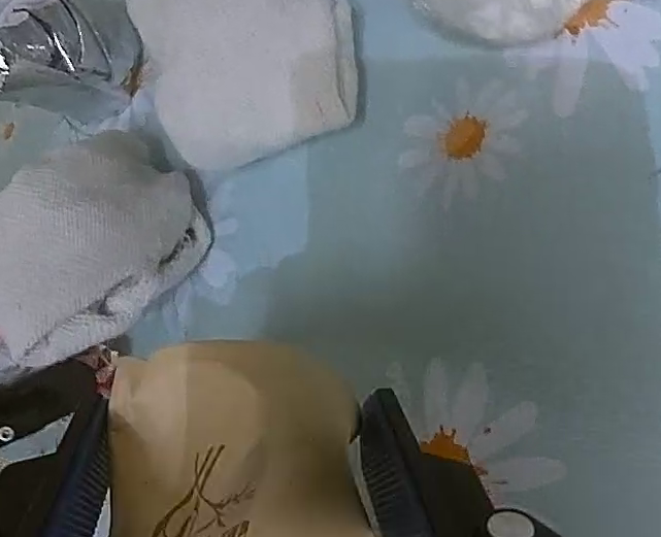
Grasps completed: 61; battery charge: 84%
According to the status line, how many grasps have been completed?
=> 61 grasps
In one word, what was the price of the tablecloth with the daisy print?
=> Unknown
The spot at (139, 20) closer than the spot at (440, 510)? (yes/no)
=> no
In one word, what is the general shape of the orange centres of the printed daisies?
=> Round
how far away is the spot near (230, 519) from the camera in this shot
(Unit: cm)
=> 9.8
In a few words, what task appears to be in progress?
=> Gripping a tan object
what depth is the spot at (580, 343) at
(Unit: cm)
=> 14.0
